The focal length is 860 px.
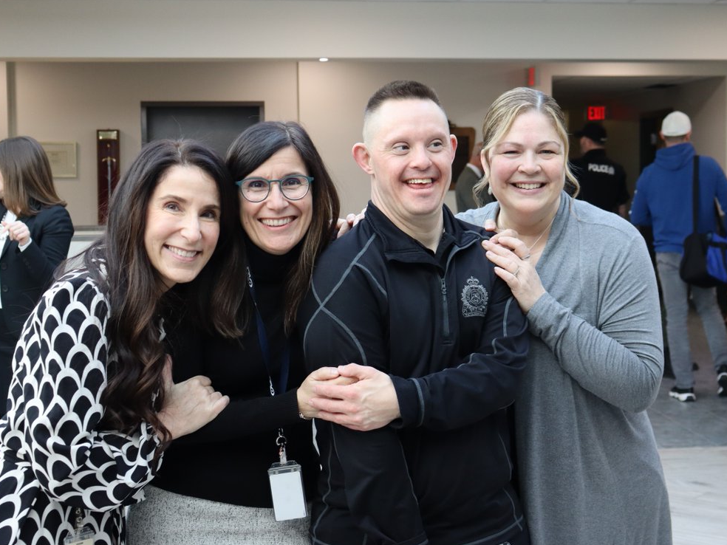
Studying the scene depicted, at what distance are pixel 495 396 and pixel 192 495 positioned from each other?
68 cm

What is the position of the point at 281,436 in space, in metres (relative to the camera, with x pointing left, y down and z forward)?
(0.18, 0.35, 1.86)

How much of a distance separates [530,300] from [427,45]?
17.6 feet

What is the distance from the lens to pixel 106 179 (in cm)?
992

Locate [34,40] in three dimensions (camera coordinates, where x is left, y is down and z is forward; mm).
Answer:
(2446, -1727, 6413)

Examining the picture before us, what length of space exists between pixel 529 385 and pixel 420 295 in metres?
0.37

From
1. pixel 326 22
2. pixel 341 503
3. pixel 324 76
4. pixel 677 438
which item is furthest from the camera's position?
pixel 324 76

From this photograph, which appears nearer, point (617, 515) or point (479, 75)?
point (617, 515)

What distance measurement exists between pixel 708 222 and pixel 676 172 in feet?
1.43

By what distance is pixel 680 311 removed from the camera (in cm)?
635

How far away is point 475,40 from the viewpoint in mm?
6860

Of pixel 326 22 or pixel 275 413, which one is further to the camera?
pixel 326 22

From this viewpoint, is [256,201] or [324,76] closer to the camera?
[256,201]

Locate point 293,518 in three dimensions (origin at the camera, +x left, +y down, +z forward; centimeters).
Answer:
(14, 51, 178)

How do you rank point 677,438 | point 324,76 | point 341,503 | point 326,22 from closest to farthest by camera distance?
1. point 341,503
2. point 677,438
3. point 326,22
4. point 324,76

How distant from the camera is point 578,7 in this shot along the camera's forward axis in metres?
6.91

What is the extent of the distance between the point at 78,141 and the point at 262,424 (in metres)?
8.83

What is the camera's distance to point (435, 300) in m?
1.71

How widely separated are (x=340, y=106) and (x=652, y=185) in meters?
3.84

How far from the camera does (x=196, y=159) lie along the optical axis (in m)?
1.78

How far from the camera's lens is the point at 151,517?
1837 millimetres

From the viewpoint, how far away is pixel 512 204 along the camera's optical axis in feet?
6.29

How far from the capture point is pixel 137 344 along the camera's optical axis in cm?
170
